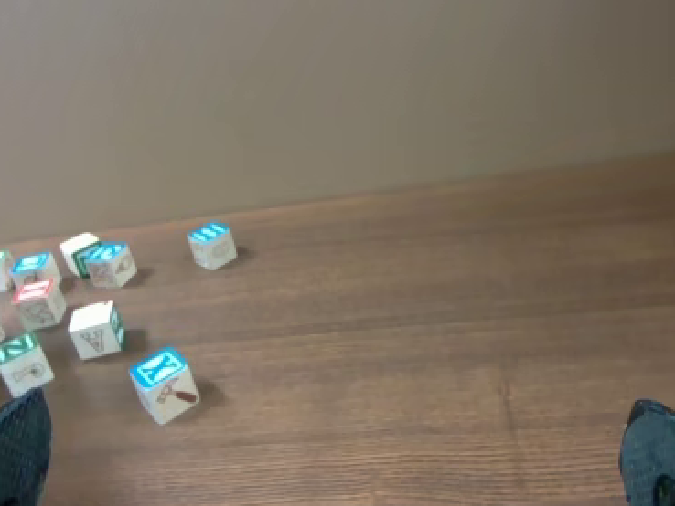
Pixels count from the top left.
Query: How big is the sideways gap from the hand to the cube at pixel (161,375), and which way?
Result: Probably 10.8 centimetres to the left.
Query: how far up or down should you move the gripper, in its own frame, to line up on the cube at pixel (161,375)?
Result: You'd move 17.1 centimetres down.
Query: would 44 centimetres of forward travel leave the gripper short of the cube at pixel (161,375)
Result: no
